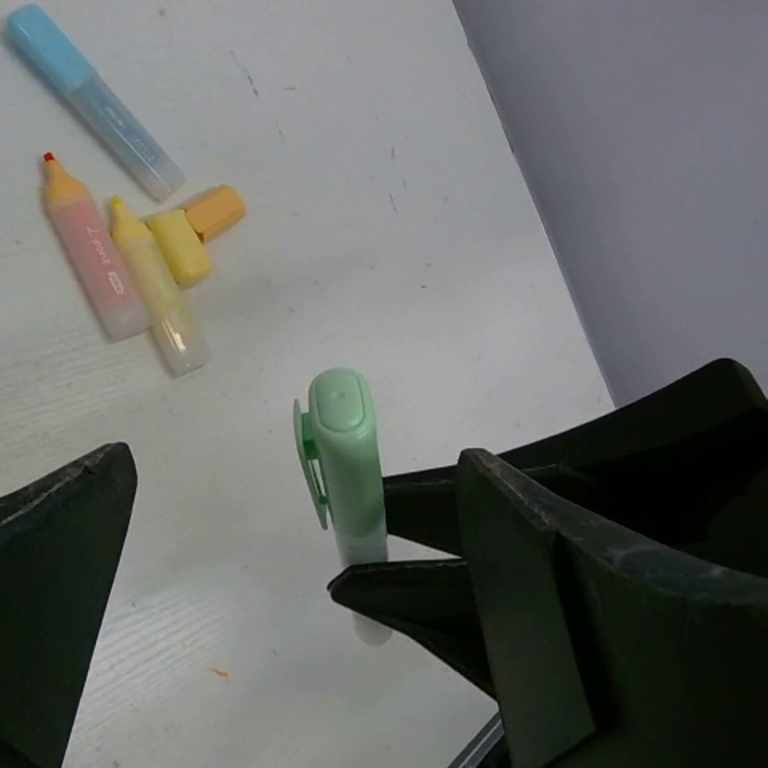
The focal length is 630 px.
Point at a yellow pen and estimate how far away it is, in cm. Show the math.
Position in the image: (175, 328)
Endpoints: (114, 197), (193, 369)
Size in the image = √((193 - 114)² + (369 - 197)²) = 189 px
Physical size ≈ 10.3 cm
Distance = focal length · physical size / size in the image = 630 · 10.3 / 189 = 34.3 cm
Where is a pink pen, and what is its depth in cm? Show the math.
Position in the image: (93, 255)
Endpoints: (45, 154), (132, 334)
Size in the image = √((132 - 45)² + (334 - 154)²) = 200 px
Physical size ≈ 10.4 cm
Distance = focal length · physical size / size in the image = 630 · 10.4 / 200 = 32.8 cm
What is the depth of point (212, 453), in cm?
35.4
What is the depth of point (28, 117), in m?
0.331
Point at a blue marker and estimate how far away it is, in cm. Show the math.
Position in the image: (32, 31)
Endpoints: (78, 114), (108, 88)
Size in the image = √((108 - 78)² + (114 - 88)²) = 40 px
Physical size ≈ 2.2 cm
Distance = focal length · physical size / size in the image = 630 · 2.2 / 40 = 34.6 cm
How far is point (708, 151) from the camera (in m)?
0.530
